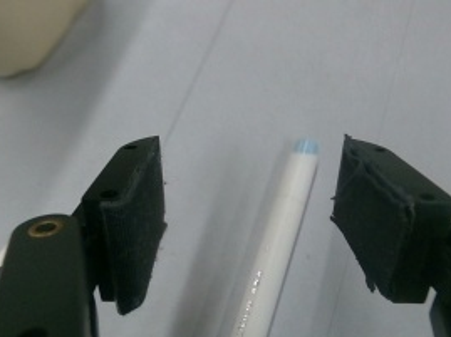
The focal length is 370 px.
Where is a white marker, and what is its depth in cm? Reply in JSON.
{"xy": [248, 334], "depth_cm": 13.3}
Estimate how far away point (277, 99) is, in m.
0.17
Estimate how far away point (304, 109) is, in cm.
17.3
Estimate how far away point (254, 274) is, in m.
0.14
